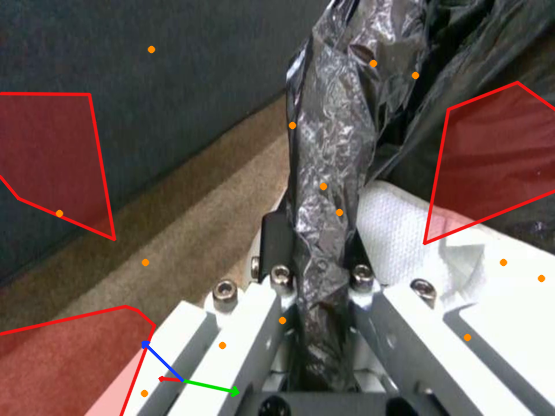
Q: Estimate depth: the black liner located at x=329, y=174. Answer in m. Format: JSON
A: {"answer_m": 0.100}
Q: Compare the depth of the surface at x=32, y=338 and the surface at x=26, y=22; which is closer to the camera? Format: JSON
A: {"answer": "surface at x=26, y=22"}
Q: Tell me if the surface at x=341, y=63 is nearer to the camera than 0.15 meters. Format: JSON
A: {"answer": true}
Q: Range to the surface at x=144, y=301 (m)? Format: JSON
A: {"answer_m": 0.389}
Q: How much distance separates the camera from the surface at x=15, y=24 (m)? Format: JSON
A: {"answer_m": 0.143}
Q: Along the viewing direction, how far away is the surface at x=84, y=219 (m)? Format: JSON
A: {"answer_m": 0.207}
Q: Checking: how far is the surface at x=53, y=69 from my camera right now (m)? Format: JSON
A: {"answer_m": 0.160}
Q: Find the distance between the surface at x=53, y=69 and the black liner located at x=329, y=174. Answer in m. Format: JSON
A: {"answer_m": 0.166}
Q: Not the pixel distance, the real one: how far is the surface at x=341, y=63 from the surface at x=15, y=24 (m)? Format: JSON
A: {"answer_m": 0.164}
